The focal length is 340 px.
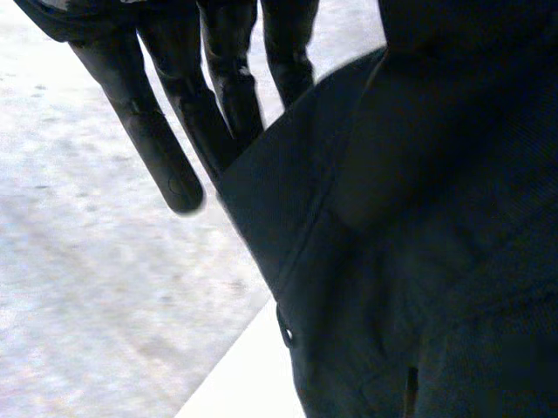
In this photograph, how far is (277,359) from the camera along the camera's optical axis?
1.535 ft

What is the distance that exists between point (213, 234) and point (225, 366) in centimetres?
24.3

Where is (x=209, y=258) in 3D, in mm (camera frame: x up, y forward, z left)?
(-90, 664, 136)

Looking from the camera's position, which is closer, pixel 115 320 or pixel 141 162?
pixel 115 320

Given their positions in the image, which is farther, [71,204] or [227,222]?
[227,222]

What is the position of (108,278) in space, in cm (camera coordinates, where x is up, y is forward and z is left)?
(-11.0, 56.6, 28.5)

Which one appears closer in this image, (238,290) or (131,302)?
(131,302)

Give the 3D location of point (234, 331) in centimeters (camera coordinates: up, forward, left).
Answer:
(-22.7, 64.8, 8.7)

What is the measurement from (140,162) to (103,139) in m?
0.07

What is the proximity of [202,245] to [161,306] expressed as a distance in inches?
5.27

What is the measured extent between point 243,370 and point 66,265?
32.6 centimetres

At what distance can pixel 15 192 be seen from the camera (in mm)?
533

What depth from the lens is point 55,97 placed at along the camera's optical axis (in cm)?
60.1

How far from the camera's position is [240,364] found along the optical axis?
1.783 ft

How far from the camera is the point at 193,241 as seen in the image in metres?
0.66

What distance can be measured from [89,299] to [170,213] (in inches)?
7.80

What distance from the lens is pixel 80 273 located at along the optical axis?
54.8 centimetres

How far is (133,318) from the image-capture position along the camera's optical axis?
0.57 meters

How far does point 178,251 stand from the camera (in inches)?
25.10

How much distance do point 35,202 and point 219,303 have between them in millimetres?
351

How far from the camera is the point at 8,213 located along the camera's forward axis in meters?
0.52
